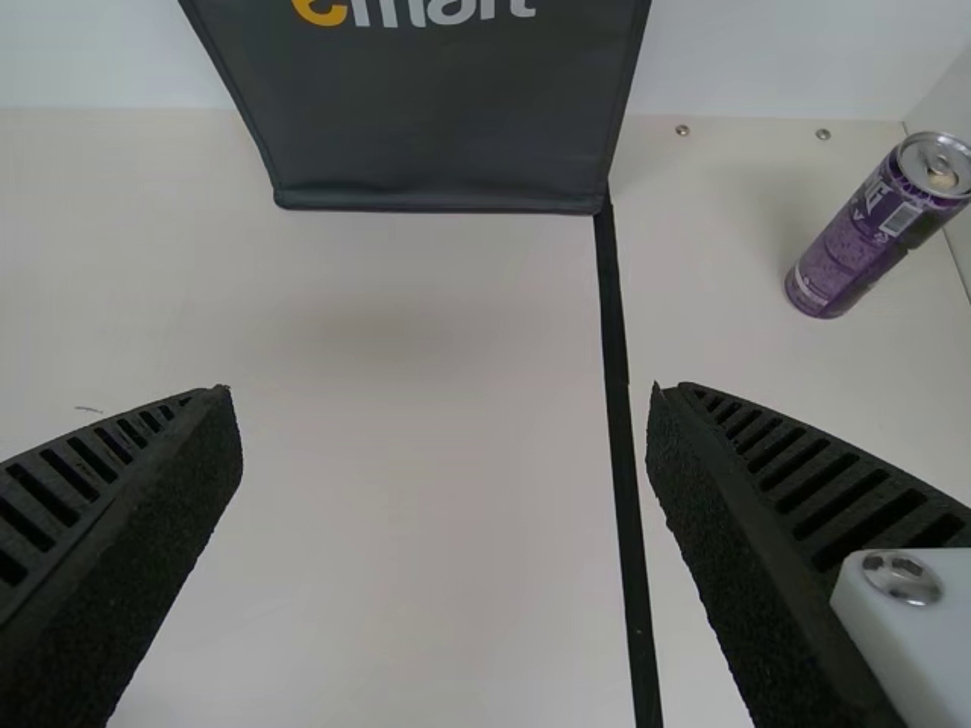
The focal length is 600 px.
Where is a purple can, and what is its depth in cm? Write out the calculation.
Pixel: (874, 234)
Endpoints: (854, 193), (907, 254)
Size in pixels = √((907 − 854)² + (254 − 193)²) = 81 px
Actual size ≈ 5.5 cm
Depth = focal length × actual size / size in pixels = 600 × 5.5 / 81 = 40.7 cm
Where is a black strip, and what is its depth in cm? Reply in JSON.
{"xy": [619, 379], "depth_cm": 47.0}
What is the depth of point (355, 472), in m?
0.435
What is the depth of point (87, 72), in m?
0.542
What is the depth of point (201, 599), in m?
0.397
